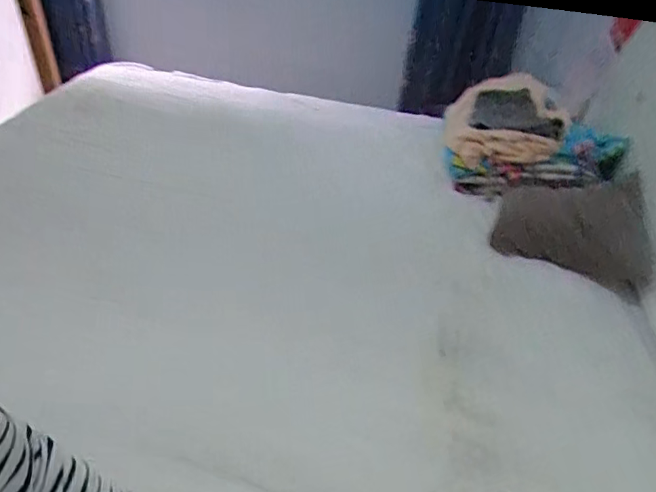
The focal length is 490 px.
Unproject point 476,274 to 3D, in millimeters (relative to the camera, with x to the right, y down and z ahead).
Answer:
(356, 69, 1180)

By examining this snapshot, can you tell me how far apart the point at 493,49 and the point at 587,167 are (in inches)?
44.07

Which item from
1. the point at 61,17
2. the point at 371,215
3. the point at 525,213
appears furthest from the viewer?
the point at 61,17

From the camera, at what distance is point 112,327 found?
1761mm

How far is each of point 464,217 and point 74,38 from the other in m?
2.056

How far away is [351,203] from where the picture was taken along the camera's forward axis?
4.867ft

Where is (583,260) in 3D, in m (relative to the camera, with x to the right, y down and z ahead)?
(0.602, 0.034, 1.158)

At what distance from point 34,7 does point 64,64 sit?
244mm

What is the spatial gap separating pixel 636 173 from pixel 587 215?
0.503 feet

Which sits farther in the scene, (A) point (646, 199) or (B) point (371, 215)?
(B) point (371, 215)

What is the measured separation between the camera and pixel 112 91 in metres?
1.689

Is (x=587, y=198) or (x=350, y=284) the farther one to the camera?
(x=350, y=284)

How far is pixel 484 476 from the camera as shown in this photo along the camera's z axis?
81.8 cm

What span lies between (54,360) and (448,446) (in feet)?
4.726

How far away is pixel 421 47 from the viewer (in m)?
1.926

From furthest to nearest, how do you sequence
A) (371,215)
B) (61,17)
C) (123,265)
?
(61,17), (123,265), (371,215)

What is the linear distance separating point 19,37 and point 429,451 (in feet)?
7.586

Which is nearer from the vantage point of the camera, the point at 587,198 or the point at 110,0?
the point at 587,198

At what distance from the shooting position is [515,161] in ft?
4.163

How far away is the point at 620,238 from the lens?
1.149m

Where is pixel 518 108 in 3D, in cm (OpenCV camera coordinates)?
(53.8, -38.7, 138.4)

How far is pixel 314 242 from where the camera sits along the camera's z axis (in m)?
1.442

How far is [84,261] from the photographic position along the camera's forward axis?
1.655 metres
